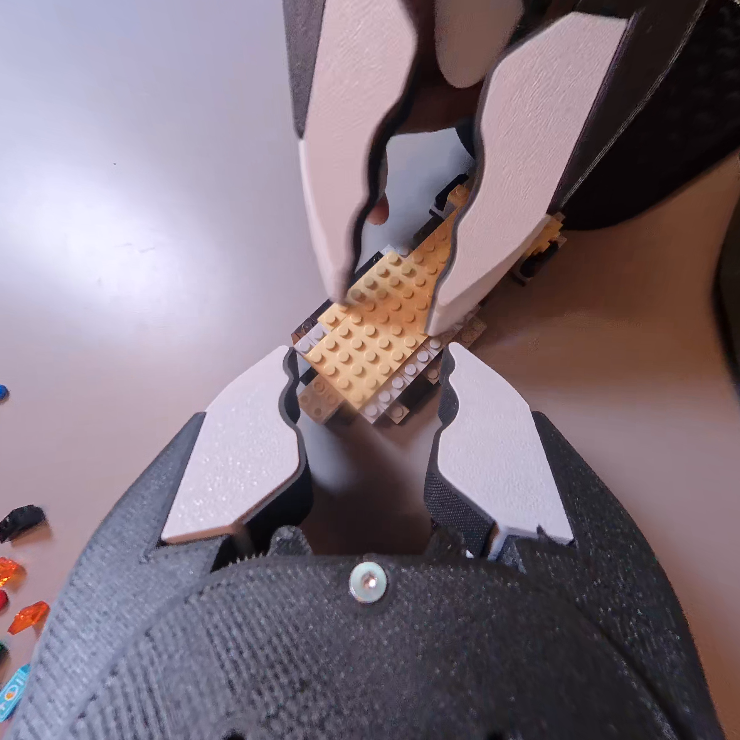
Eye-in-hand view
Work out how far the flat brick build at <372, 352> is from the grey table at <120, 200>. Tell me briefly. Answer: Somewhere around 17 cm.
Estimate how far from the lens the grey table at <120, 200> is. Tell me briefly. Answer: The grey table at <120, 200> sits about 17 cm away.
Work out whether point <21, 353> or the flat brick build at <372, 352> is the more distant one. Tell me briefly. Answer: Point <21, 353> sits farther back.
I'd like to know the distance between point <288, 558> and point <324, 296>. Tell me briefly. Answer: Just about 13 cm.
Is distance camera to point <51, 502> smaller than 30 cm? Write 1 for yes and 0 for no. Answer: 1
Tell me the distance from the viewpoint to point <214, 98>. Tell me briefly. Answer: 19 cm or so.
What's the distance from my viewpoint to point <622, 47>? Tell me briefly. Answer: It's about 7 cm away.
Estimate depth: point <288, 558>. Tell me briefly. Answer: Depth: 5 cm.
